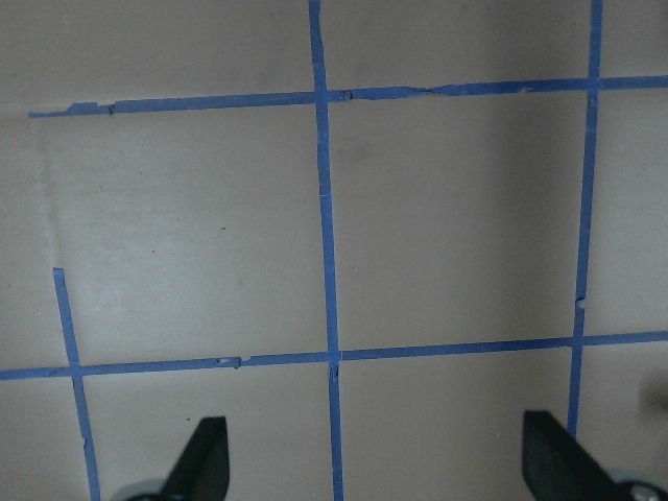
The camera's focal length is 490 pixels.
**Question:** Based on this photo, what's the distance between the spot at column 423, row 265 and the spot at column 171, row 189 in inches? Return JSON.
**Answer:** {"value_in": 9.4}

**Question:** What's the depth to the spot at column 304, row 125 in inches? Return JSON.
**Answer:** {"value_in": 16.6}

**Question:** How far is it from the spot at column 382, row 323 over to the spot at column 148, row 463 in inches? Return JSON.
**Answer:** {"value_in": 10.8}

